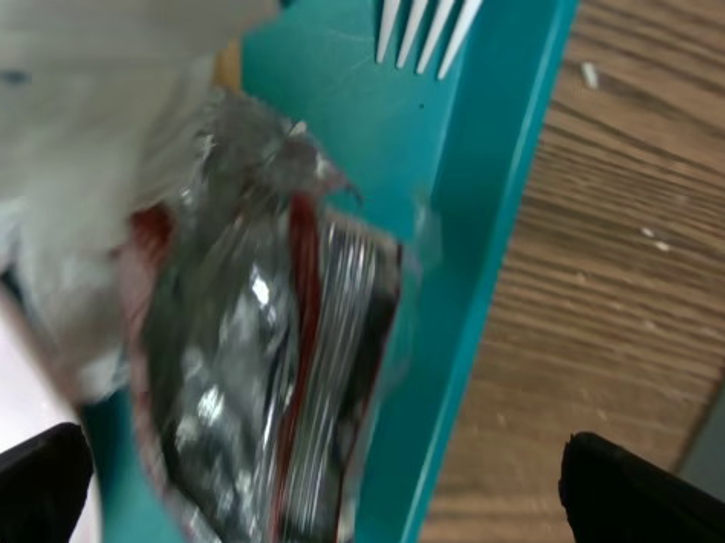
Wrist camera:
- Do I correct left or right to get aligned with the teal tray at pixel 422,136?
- The answer is right.
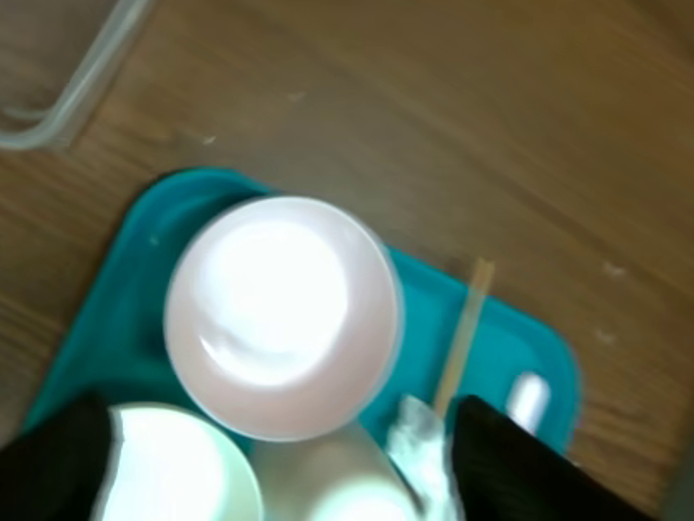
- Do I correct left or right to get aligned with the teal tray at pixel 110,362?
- The answer is left.
